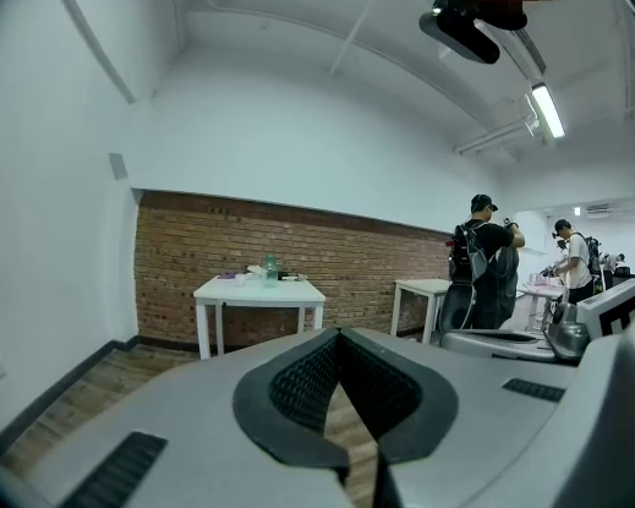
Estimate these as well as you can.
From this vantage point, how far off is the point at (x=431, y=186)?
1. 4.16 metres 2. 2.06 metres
2. 2.06 metres
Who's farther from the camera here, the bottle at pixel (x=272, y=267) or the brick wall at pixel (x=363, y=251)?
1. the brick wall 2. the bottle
1. the brick wall
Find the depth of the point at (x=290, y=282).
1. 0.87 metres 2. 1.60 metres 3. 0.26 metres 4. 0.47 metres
2. 1.60 metres
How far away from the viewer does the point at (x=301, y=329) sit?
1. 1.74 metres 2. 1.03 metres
1. 1.74 metres
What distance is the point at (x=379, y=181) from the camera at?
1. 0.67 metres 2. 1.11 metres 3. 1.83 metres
3. 1.83 metres
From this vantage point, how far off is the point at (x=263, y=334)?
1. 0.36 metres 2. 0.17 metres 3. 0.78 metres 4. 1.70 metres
4. 1.70 metres
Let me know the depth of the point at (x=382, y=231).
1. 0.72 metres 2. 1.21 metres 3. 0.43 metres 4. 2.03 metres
4. 2.03 metres
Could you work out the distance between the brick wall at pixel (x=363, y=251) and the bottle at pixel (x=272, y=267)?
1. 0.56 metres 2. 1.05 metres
2. 1.05 metres
